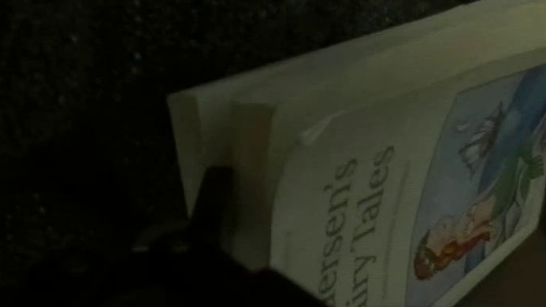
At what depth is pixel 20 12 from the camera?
0.357 ft

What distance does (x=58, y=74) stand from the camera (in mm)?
123

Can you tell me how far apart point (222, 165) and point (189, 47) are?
3.4 centimetres

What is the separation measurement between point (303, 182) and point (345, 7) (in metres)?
0.087

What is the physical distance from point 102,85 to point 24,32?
0.035m

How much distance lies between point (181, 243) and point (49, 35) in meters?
0.049

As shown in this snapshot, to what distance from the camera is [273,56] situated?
0.593 ft

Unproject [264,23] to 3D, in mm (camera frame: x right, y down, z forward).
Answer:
(-2, -37, 164)

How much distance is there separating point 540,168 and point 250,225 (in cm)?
14.6

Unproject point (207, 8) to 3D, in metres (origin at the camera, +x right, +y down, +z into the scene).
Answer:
(-0.018, -0.040, 0.155)

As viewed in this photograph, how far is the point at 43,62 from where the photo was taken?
118 millimetres

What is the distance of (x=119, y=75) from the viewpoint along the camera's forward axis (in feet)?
0.491

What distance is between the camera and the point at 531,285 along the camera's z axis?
1.138ft

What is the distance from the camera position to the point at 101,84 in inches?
5.72

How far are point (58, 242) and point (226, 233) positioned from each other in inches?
2.01

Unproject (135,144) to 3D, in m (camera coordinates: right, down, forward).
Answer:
(-0.038, -0.003, 0.164)

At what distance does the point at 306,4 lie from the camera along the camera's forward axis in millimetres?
176

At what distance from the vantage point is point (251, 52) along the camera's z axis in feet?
0.560
